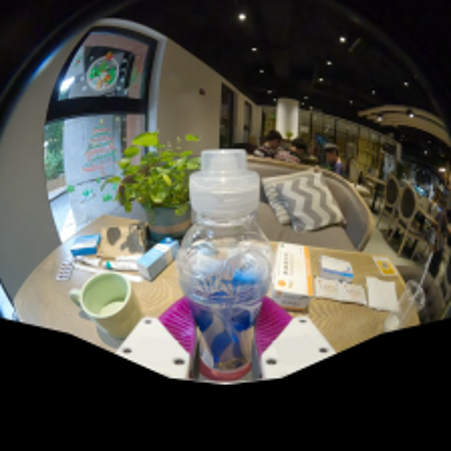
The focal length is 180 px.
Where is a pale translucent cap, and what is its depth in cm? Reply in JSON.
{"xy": [230, 194], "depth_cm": 7.7}
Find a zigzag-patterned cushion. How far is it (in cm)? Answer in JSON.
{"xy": [309, 202], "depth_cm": 104.5}
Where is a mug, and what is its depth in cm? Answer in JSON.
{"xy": [109, 298], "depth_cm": 25.7}
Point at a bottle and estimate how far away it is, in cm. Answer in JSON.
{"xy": [224, 260], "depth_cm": 8.4}
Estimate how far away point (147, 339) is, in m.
0.073
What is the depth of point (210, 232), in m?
0.087
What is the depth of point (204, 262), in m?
0.085
